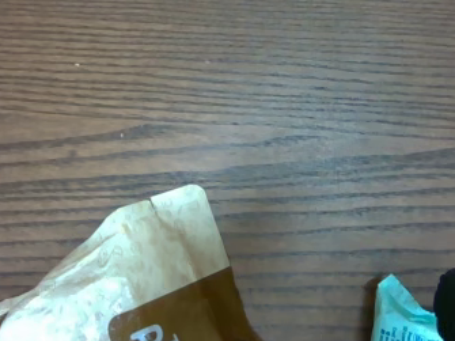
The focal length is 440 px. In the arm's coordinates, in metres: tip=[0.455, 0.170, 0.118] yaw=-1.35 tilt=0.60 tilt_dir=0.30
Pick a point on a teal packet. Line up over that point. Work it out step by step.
Teal packet: pixel (408, 328)
Going straight down, the gripper lands at: (239, 242)
Offset right in the picture ≈ 0.070 m
Offset up in the picture ≈ -0.030 m
Picture right, in the arm's axes = (cos(yaw), sin(yaw)) = (cos(-1.35), sin(-1.35)) = (0.219, -0.976)
Picture up, in the arm's axes = (-sin(yaw), cos(yaw)) = (0.976, 0.219)
Move = offset right × picture right + offset up × picture up = 0.070 × (0.219, -0.976) + (-0.030) × (0.976, 0.219) = (-0.014, -0.075) m
New position = tip + move = (0.455, 0.170) + (-0.014, -0.075) = (0.441, 0.095) m
Length of the move = √((-0.014)² + (-0.075)²) = 0.076 m
Lined up before moving (within 0.02 m)? 0.076 ≥ 0.02, so no
